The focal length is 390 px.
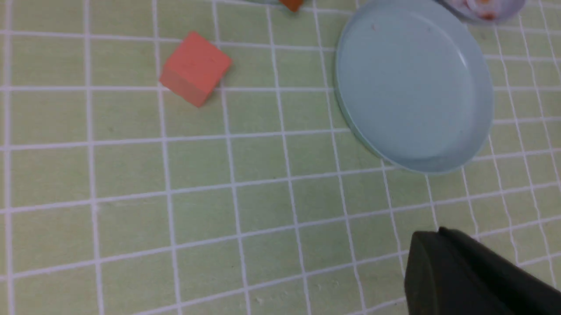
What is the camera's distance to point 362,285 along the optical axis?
34.4cm

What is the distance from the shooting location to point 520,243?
435 mm

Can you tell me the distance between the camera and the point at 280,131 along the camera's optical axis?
1.157ft

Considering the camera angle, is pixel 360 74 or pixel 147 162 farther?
pixel 360 74

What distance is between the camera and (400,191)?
1.270 ft

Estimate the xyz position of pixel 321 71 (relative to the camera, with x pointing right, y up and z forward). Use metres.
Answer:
(0.037, 0.089, 0.387)

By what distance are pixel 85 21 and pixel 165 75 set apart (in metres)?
0.08

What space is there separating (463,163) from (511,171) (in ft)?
0.32

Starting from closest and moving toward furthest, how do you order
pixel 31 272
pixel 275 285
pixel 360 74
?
pixel 31 272
pixel 275 285
pixel 360 74

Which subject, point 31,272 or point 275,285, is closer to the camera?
point 31,272

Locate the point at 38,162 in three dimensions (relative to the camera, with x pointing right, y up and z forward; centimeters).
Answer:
(-16.6, 0.0, 27.0)

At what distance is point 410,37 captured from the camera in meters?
0.45

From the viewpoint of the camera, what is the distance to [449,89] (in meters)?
0.45

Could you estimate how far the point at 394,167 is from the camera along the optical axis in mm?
390

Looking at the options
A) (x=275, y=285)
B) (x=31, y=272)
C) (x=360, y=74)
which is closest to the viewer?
(x=31, y=272)

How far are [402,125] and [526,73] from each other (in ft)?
0.80

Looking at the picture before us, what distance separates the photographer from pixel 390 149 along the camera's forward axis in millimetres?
394

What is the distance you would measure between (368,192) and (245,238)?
0.13 m

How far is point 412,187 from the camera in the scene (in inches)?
15.54

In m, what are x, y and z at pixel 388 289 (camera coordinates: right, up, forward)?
(0.094, -0.114, 0.354)

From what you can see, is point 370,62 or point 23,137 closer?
point 23,137

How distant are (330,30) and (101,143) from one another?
9.75 inches

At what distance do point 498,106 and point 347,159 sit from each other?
24.2 centimetres
